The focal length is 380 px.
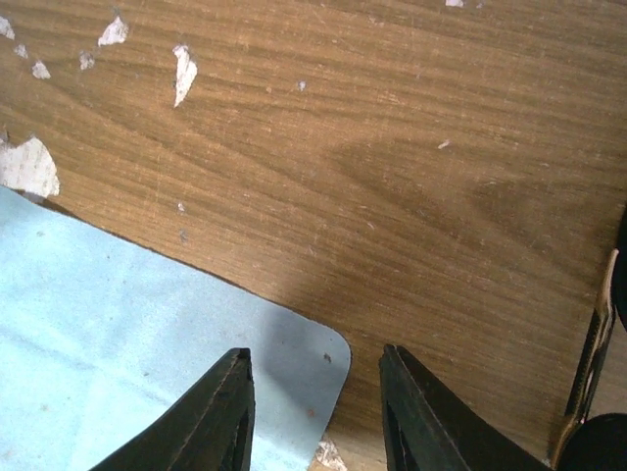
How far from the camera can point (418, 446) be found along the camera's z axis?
68 millimetres

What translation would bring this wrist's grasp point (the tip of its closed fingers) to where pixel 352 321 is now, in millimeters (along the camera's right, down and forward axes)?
(9, -10, 7)

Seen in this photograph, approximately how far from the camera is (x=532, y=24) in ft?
0.29

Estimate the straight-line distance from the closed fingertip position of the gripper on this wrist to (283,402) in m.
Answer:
0.02

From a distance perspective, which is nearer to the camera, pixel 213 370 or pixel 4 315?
pixel 213 370

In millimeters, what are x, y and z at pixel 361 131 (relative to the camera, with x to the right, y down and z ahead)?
(12, -27, 98)

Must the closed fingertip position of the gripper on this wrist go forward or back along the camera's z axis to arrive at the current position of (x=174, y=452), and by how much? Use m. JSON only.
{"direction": "back", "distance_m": 0.043}

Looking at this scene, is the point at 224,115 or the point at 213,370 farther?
the point at 224,115

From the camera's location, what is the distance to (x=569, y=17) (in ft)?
0.29

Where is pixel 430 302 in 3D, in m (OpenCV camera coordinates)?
(0.030, 0.017, 0.099)

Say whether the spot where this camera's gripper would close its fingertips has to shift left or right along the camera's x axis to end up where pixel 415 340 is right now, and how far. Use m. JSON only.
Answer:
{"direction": "right", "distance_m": 0.026}

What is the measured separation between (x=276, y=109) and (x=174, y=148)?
0.100ft

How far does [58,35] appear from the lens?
0.11 metres

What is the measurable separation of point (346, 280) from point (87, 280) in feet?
0.25

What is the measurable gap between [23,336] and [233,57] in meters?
0.11

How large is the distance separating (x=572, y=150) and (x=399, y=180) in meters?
0.04

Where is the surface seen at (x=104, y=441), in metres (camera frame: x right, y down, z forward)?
(-0.065, 0.063, 0.117)

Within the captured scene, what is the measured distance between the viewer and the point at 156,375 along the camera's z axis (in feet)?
0.37

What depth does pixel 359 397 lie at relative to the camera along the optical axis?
10.4 cm

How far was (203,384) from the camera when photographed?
73 mm

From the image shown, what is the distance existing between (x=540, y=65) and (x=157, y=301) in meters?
0.12

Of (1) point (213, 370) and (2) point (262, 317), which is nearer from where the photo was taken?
(1) point (213, 370)

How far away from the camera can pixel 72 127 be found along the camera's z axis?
0.361 ft

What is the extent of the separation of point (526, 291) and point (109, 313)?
11.6 cm

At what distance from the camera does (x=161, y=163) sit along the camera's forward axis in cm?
10.7
